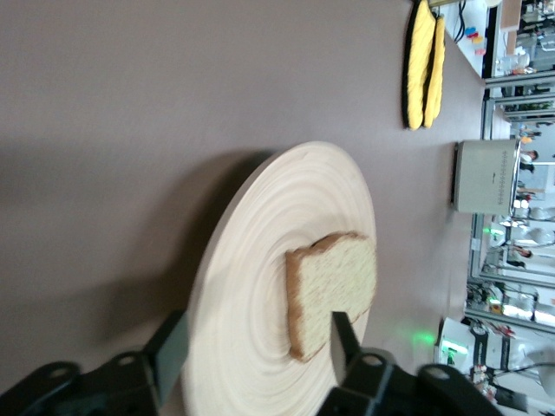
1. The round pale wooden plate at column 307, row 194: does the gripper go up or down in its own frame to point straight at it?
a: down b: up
b
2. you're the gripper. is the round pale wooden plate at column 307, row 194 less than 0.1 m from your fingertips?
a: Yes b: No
b
